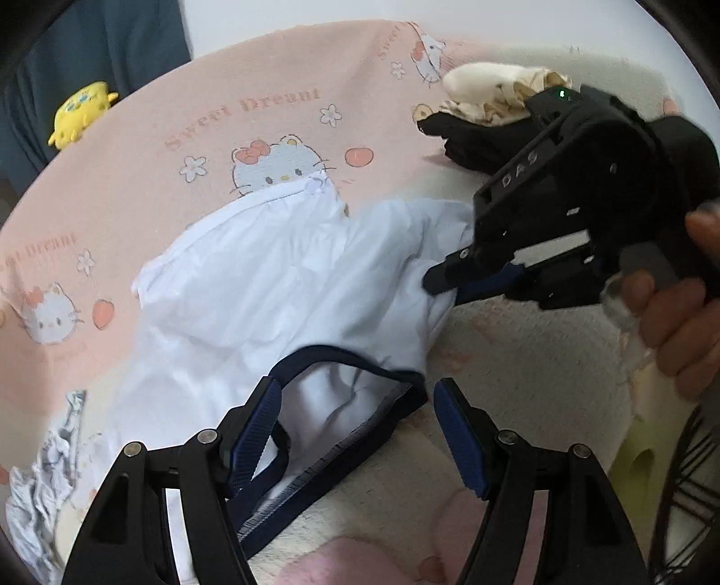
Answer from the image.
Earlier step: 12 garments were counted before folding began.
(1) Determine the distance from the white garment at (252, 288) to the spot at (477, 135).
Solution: 331 millimetres.
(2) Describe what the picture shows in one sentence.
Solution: A white garment with navy trim lies on a pink and cream Hello Kitty sheet while a hand-held black gripper on the right holds part of it, with another gripper's jaws in the foreground.
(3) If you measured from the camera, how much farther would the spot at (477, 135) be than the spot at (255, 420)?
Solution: 196 millimetres.
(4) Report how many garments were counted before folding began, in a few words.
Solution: 12 garments
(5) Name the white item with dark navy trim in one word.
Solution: Shirt
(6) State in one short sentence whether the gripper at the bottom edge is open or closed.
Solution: The gripper is open.
